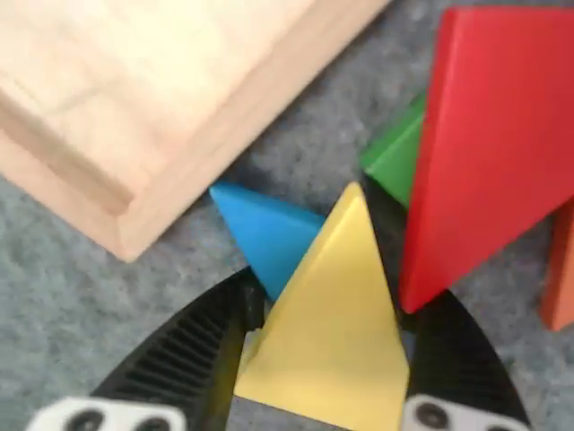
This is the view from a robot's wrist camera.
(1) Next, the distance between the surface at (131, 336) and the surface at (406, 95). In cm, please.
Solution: 10.4 cm.
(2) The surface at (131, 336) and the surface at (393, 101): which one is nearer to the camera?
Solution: The surface at (393, 101).
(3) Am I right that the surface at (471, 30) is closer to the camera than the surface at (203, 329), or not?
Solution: Yes.
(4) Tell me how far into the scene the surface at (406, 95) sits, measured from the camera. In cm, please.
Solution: 9.2 cm.
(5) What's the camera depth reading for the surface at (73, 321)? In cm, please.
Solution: 12.4 cm.
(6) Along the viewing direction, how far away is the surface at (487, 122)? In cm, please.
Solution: 7.6 cm.
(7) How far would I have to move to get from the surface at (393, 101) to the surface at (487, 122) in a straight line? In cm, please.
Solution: 2.3 cm.
